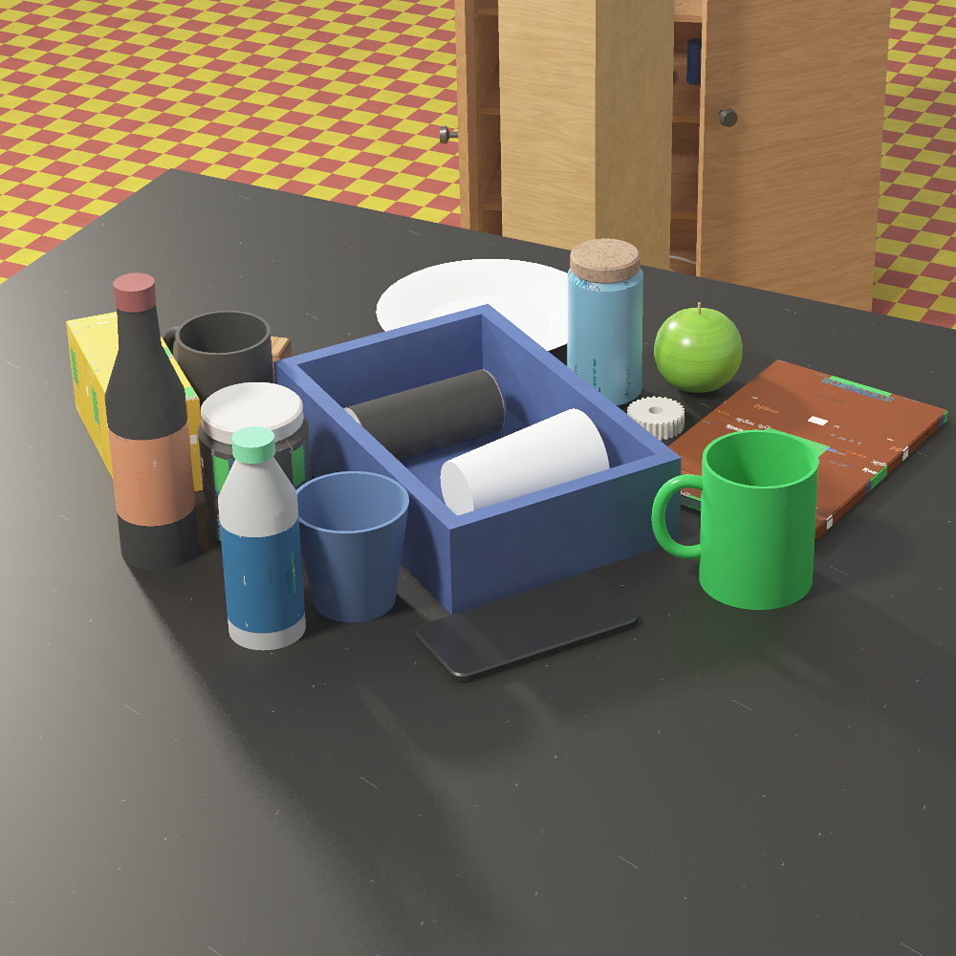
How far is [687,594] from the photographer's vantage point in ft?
6.425

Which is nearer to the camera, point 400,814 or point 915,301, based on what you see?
point 400,814

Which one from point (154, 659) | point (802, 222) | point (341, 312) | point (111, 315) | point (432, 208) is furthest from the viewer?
point (432, 208)

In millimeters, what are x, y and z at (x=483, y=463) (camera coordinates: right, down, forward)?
(4, -11, 1996)

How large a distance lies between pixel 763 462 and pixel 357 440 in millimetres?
312

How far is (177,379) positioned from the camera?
1.949 m

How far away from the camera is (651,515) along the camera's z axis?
6.546 feet

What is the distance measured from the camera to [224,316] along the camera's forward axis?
2155mm

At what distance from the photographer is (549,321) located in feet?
7.653

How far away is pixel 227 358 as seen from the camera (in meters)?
2.092

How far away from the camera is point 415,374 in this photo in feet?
7.178

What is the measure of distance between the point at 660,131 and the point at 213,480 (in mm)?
1753

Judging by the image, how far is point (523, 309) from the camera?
2.354 metres

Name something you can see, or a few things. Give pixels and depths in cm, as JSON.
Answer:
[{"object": "phone", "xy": [525, 627], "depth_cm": 191.0}, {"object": "gear", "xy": [659, 416], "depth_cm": 215.9}]

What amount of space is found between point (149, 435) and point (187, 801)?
31.4cm

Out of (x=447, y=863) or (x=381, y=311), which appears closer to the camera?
(x=447, y=863)

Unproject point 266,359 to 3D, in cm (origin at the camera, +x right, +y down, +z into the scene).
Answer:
(-17.1, -9.6, 211.8)

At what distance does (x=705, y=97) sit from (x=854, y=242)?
0.401m
